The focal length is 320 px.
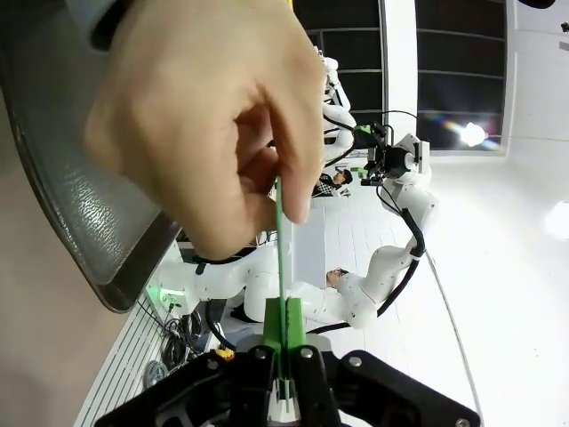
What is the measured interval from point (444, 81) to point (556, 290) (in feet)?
14.12

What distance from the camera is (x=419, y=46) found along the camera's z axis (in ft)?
16.52

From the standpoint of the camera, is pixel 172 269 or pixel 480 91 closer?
pixel 172 269

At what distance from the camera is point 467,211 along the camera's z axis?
13.580 feet

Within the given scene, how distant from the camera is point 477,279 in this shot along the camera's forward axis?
3108 millimetres

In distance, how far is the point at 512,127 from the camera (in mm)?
5064

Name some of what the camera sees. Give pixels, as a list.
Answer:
- PCB [280, 233]

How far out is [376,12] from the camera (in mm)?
4921

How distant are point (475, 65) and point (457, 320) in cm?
493.1

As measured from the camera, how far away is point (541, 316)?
2.46 m

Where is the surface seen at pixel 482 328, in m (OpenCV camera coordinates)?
(1.923, 1.092, 2.591)

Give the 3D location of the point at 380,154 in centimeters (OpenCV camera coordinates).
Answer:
(22.8, -15.1, 74.1)

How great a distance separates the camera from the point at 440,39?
16.001 ft

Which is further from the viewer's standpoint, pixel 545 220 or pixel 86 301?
pixel 545 220

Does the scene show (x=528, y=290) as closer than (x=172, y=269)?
No

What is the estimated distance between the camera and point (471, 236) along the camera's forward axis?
146.38 inches

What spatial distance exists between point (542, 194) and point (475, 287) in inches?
106.72

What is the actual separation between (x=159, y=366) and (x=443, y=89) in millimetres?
6324
